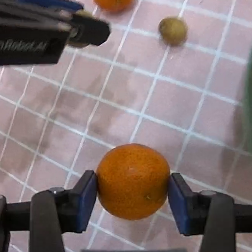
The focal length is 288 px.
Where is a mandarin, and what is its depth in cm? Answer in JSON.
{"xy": [133, 181], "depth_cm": 13.2}
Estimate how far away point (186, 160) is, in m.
0.24
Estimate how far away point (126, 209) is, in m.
0.14
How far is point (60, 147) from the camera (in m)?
0.27
